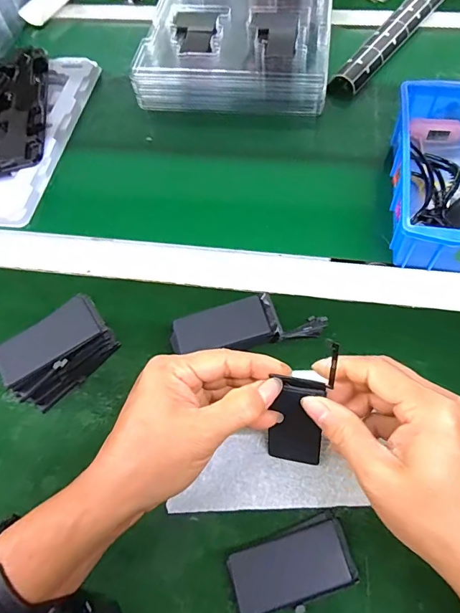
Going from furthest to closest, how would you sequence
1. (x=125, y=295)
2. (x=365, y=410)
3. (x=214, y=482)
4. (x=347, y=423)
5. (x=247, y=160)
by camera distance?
1. (x=247, y=160)
2. (x=125, y=295)
3. (x=214, y=482)
4. (x=365, y=410)
5. (x=347, y=423)

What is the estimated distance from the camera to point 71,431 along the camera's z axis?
0.335m

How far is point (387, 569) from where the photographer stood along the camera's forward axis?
26.8 cm

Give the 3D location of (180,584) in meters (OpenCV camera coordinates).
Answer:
(-0.031, 0.179, 0.275)

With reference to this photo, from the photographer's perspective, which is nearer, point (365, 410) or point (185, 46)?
point (365, 410)

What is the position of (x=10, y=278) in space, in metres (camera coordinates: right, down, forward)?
(-0.212, -0.028, 0.410)

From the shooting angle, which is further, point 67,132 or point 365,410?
point 67,132

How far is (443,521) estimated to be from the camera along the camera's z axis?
19.3cm

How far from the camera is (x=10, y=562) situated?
227 millimetres

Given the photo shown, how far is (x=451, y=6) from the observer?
0.572m

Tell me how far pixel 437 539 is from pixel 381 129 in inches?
16.60

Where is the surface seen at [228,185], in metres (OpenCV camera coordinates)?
(-0.001, -0.163, 0.540)

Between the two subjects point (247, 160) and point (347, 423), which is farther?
point (247, 160)

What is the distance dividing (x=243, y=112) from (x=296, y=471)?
0.444m

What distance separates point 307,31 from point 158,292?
1.267 ft

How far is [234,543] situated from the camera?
0.281 meters

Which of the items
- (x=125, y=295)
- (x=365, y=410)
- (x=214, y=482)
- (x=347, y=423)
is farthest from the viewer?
(x=125, y=295)

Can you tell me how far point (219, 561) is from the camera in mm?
278

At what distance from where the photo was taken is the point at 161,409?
23.7 cm

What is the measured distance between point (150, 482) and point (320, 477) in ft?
0.438

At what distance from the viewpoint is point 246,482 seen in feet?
0.986

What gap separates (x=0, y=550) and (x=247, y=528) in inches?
5.75

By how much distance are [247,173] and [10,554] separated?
1.478ft
